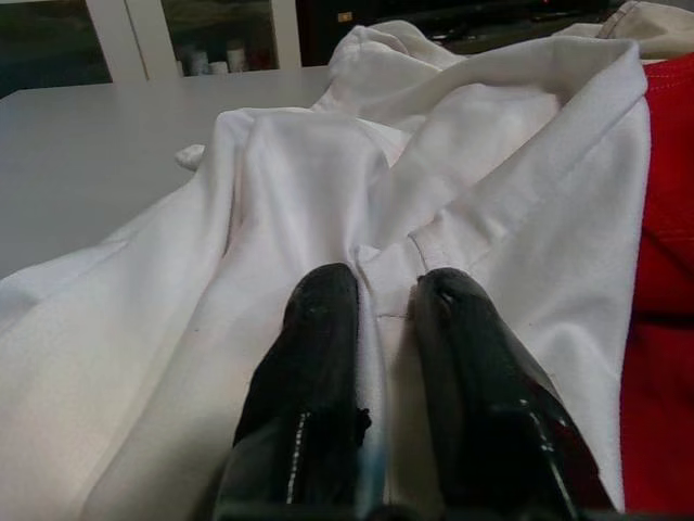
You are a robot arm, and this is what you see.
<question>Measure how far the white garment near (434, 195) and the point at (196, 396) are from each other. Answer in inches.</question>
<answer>about 3.4 inches</answer>
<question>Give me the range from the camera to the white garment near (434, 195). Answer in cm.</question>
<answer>about 13.3 centimeters</answer>
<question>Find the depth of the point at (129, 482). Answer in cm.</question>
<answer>about 7.4 centimeters</answer>
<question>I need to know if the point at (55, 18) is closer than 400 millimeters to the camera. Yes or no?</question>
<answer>no</answer>
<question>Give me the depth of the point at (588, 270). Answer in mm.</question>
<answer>about 102 millimeters</answer>
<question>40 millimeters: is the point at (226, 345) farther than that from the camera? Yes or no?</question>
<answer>yes</answer>
